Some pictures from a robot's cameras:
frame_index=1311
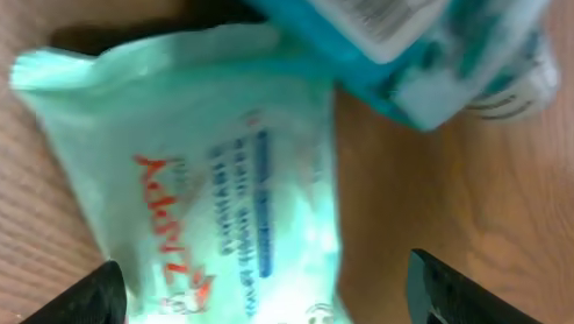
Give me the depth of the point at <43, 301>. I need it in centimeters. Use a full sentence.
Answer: The range from the camera to the point at <43, 301> is 10.9 cm.
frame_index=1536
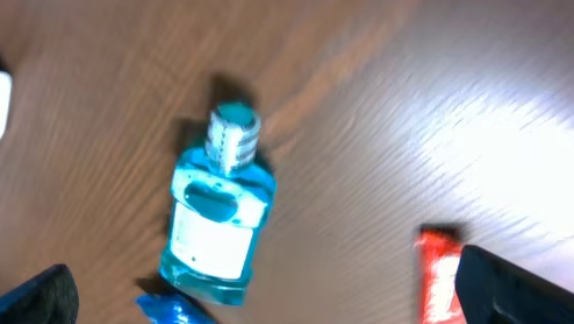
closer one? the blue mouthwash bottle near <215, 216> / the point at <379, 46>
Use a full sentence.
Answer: The blue mouthwash bottle near <215, 216> and the point at <379, 46> differ in depth, and the closer of them is the point at <379, 46>.
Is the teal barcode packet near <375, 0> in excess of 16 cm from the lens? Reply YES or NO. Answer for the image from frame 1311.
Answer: NO
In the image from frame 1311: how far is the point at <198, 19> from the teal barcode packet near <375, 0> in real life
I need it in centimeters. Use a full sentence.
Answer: Taking depth into account, the teal barcode packet near <375, 0> and the point at <198, 19> are 4.4 cm apart.
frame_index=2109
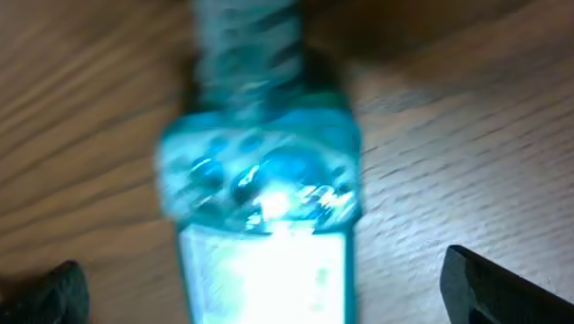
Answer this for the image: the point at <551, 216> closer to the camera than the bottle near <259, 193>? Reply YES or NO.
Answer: NO
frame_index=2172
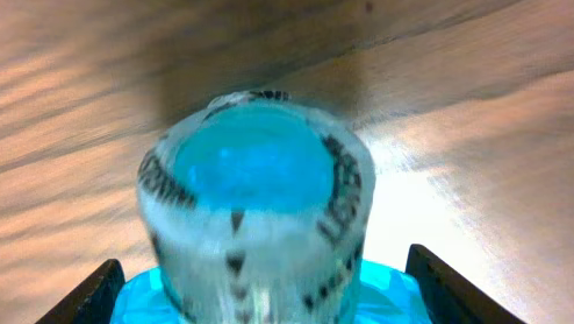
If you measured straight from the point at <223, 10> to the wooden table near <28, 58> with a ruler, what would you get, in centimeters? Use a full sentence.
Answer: The point at <223, 10> and the wooden table near <28, 58> are 6.6 cm apart.
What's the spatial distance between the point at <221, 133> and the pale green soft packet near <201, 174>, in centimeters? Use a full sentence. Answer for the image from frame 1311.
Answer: Going straight from the point at <221, 133> to the pale green soft packet near <201, 174> covers 1.1 cm.
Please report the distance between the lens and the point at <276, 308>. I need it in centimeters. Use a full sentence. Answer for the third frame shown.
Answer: Along the camera's viewing axis, the point at <276, 308> is 12.3 cm out.
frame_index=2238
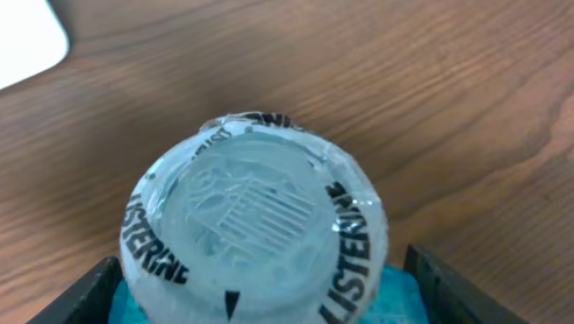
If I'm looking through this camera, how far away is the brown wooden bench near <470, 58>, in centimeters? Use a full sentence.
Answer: The brown wooden bench near <470, 58> is at a depth of 27.7 cm.
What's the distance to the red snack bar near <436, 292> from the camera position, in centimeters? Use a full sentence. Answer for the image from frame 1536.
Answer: The estimated depth of the red snack bar near <436, 292> from the camera is 28.1 cm.
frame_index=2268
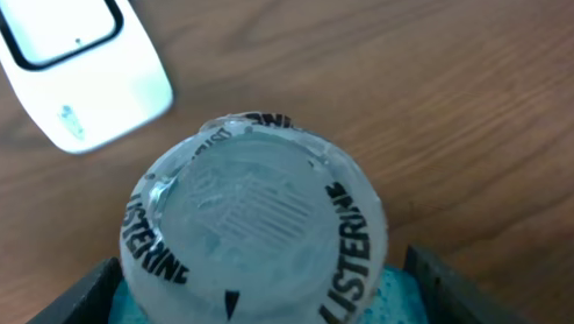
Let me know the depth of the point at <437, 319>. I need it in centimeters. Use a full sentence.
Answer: The camera sees the point at <437, 319> at a depth of 6.6 cm.
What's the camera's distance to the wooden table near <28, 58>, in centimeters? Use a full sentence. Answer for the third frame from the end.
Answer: The depth of the wooden table near <28, 58> is 11.3 cm.
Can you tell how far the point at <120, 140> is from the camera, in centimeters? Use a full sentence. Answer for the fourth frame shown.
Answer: The depth of the point at <120, 140> is 12.6 cm.
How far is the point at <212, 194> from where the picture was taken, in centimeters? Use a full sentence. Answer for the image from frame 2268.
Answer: The z-distance from the camera to the point at <212, 194> is 7.5 cm.
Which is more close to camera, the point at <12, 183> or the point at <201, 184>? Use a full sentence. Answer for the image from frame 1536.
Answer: Checking the point at <12, 183> against the point at <201, 184>, the one with less depth is the point at <201, 184>.
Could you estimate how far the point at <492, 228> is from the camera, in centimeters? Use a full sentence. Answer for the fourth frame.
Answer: Measured from the camera, the point at <492, 228> is 14.4 cm away.
